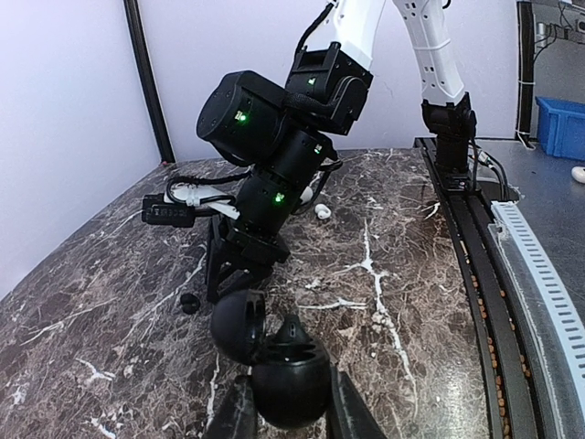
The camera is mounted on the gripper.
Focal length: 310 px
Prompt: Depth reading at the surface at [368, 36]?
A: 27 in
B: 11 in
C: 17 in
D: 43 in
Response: B: 11 in

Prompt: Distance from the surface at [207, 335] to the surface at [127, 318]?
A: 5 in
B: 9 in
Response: A: 5 in

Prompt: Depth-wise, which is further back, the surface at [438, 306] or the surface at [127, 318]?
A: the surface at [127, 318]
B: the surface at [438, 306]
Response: A: the surface at [127, 318]

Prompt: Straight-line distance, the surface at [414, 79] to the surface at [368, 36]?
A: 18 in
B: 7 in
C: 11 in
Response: A: 18 in

